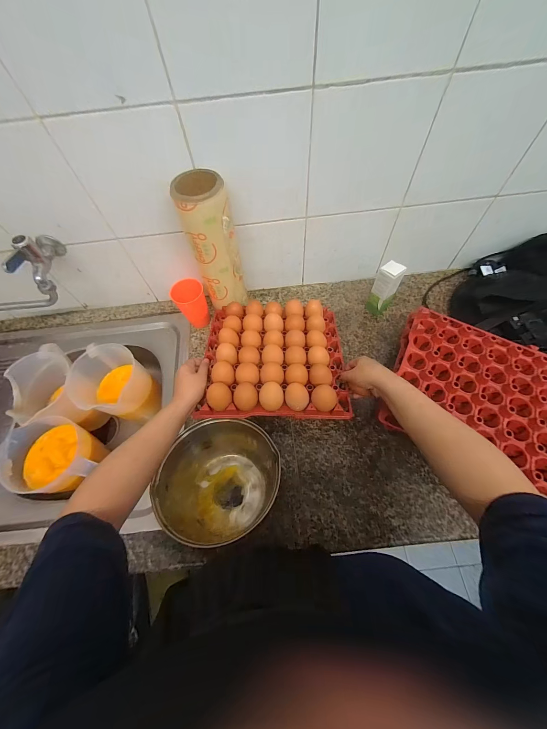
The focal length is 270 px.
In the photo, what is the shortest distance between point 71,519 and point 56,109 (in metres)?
0.567

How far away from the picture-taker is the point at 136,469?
372 mm

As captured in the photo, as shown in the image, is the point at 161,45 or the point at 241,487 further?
the point at 241,487

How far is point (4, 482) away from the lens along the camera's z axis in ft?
1.749

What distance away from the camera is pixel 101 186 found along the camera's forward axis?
48.8 centimetres

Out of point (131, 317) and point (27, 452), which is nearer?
point (27, 452)

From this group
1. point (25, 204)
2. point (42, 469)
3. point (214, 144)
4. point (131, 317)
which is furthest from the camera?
point (131, 317)

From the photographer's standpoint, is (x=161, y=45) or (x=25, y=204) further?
(x=25, y=204)

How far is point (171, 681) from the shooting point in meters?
0.334

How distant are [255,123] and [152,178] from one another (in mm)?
207

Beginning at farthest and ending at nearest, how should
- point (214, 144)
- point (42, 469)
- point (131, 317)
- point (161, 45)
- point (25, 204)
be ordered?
point (131, 317) → point (42, 469) → point (25, 204) → point (214, 144) → point (161, 45)

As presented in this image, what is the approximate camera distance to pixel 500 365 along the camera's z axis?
20.43 inches

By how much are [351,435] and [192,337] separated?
447 millimetres

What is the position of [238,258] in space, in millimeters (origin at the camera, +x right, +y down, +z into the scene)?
(-75, -225, 569)

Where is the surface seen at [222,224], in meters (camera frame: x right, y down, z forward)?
(-0.091, -0.249, 0.477)

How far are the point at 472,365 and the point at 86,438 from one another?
2.669ft

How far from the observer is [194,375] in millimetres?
509

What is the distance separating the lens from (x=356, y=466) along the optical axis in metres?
0.527

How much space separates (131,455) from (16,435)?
1.395 feet

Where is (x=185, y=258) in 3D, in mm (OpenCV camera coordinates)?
(-210, -253, 637)

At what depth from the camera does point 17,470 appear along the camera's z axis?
561 mm

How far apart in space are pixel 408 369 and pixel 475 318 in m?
0.315

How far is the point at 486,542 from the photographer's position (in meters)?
0.273
